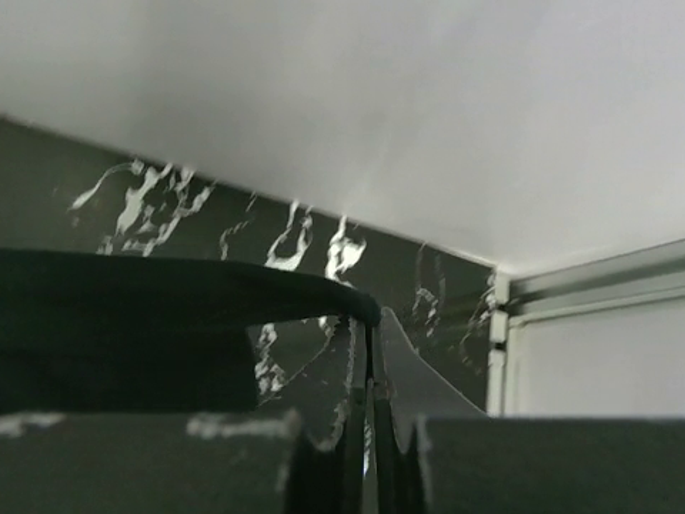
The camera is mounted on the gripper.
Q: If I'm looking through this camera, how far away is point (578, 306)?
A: 38.1 centimetres
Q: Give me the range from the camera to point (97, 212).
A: 30.1 centimetres
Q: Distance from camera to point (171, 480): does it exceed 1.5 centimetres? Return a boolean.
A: true
